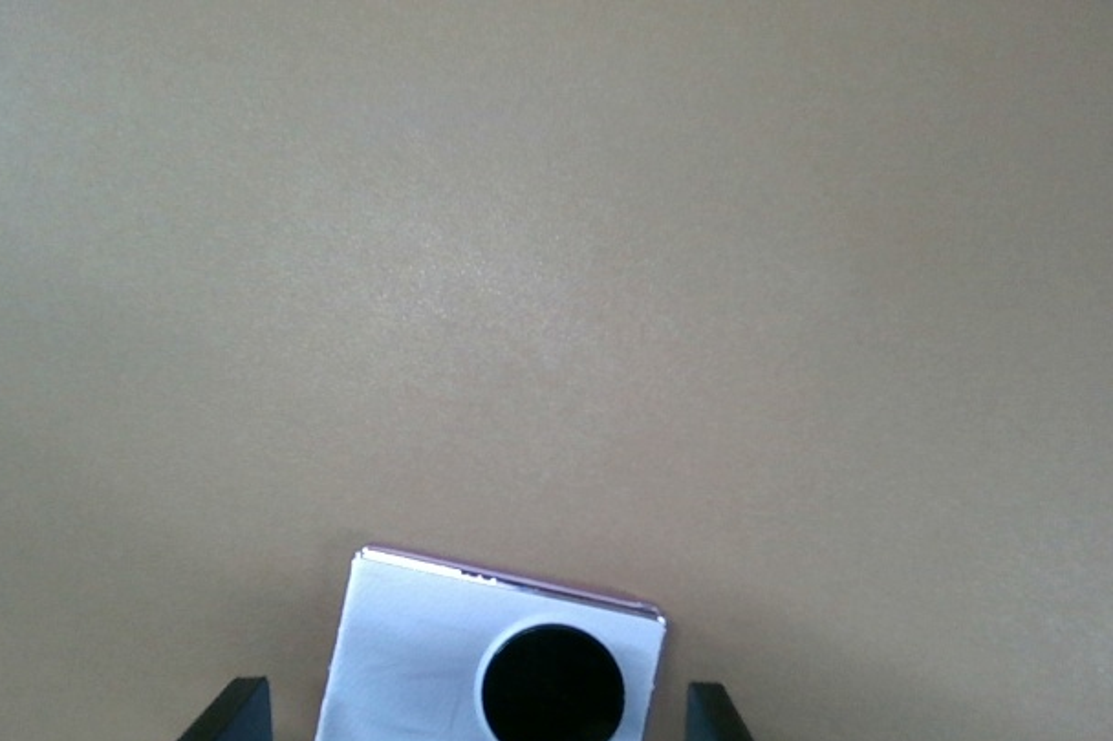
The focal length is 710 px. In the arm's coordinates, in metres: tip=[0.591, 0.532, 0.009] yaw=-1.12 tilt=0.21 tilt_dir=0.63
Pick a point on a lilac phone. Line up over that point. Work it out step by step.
Lilac phone: pixel (473, 716)
Going straight down, the gripper lands at: (485, 699)
Gap right in the picture ≈ -0.002 m
Gap up in the picture ≈ -0.002 m
Picture right, in the arm's axes = (cos(yaw), sin(yaw)) = (cos(-1.12), sin(-1.12)) = (0.436, -0.900)
Picture up, in the arm's axes = (-sin(yaw), cos(yaw)) = (0.900, 0.436)
Move = gap right × picture right + gap up × picture up = -0.002 × (0.436, -0.900) + (-0.002) × (0.900, 0.436) = (-0.003, 0.001) m
Target = tip + move = (0.591, 0.532) + (-0.003, 0.001) = (0.588, 0.533) m
Distance to move = √((-0.003)² + 0.001²) = 0.003 m
Lined up before moving (within 0.02 m)? 0.003 < 0.02, so yes
